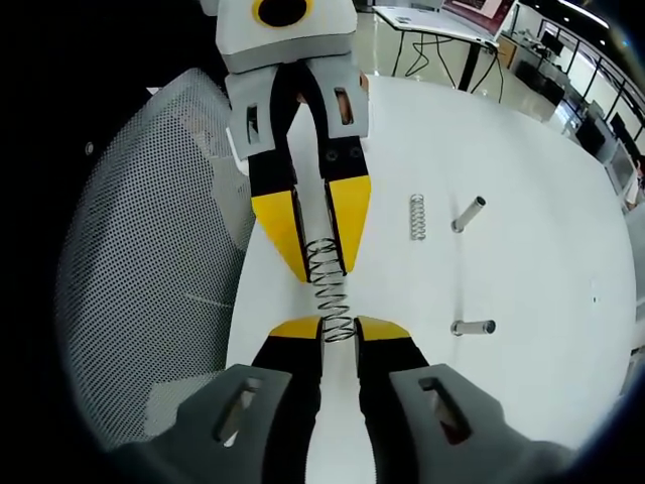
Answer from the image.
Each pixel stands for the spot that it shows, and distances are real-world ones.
range the spot at pixel x=177, y=284 to the spot at pixel x=505, y=270: 36.2 centimetres
the spot at pixel x=219, y=263 vs the spot at pixel x=187, y=150 farther: the spot at pixel x=219, y=263
the spot at pixel x=505, y=270 depth: 19.4 centimetres
the spot at pixel x=406, y=317 range from camera: 18.3 centimetres
farthest of the spot at pixel x=234, y=64 and the spot at pixel x=466, y=76: the spot at pixel x=466, y=76
the spot at pixel x=177, y=284 camera range: 16.4 centimetres
the spot at pixel x=466, y=76 to the spot at pixel x=406, y=317 dist: 79.3 centimetres
estimated 3D distance, the spot at pixel x=234, y=64 to the spot at pixel x=219, y=263: 19.9 centimetres
